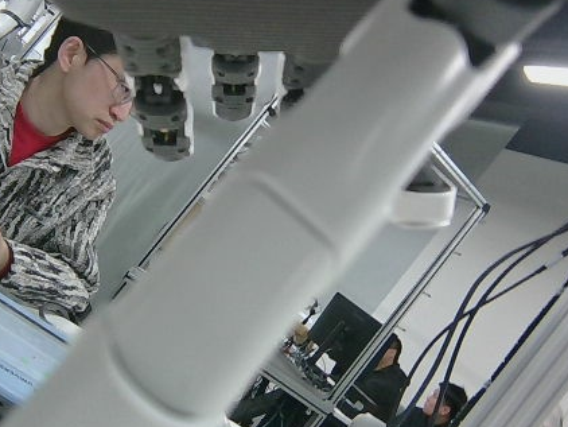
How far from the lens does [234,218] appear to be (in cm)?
7.1

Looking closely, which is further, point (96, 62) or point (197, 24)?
point (96, 62)

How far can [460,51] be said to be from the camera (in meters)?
0.08

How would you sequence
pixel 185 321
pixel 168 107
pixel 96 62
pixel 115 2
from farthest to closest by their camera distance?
1. pixel 96 62
2. pixel 168 107
3. pixel 115 2
4. pixel 185 321

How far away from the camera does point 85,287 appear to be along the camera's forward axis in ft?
3.83

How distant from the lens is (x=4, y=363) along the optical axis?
57.0 centimetres

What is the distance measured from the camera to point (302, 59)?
117mm

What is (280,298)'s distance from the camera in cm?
7.0

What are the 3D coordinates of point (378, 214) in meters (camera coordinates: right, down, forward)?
(0.011, 0.000, 0.076)

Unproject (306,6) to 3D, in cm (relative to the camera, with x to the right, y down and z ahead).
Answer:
(0.3, -3.2, 9.7)

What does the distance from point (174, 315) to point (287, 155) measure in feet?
0.07

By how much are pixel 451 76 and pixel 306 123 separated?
0.02 m

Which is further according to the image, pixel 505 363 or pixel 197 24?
pixel 505 363

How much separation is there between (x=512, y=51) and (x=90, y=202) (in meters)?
1.20

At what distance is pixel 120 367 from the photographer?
0.221 ft

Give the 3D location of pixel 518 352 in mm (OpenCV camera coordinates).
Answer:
(236, 140, 647)

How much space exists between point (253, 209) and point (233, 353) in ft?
0.05

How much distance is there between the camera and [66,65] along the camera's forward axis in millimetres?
1068

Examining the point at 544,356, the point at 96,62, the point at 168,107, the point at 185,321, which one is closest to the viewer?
the point at 185,321

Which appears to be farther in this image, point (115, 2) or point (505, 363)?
point (505, 363)

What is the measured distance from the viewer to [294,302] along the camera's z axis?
2.82 inches

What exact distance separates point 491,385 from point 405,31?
0.63m
